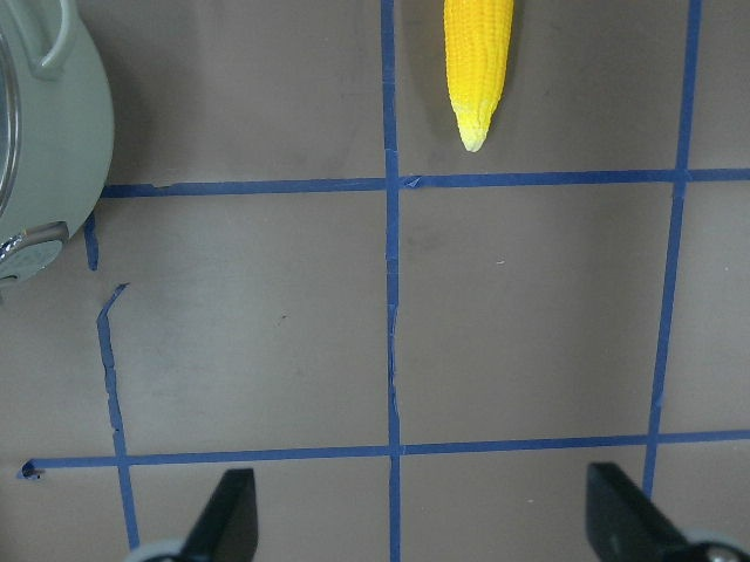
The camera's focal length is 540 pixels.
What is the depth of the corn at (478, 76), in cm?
38.8
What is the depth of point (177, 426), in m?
0.48
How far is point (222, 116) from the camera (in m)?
0.42
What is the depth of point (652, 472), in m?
0.51
